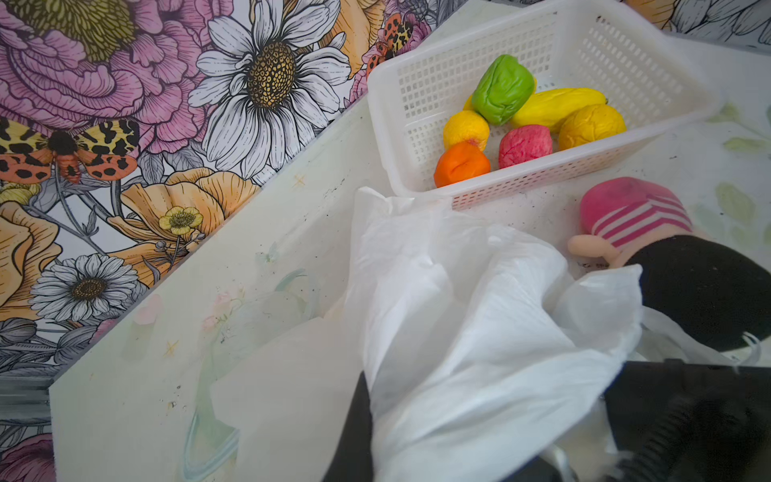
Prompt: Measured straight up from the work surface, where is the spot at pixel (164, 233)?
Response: roughly 0.043 m

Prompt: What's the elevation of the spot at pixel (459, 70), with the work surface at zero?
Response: roughly 0.065 m

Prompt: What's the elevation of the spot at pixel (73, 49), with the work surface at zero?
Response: roughly 0.278 m

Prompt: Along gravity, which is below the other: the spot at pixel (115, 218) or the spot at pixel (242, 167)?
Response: the spot at pixel (242, 167)

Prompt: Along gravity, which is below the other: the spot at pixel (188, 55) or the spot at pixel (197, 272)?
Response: the spot at pixel (197, 272)

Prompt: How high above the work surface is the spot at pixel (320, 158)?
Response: roughly 0.000 m

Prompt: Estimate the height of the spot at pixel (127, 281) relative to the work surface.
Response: roughly 0.019 m

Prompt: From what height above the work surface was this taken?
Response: roughly 0.363 m

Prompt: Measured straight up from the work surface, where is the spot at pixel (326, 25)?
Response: roughly 0.135 m

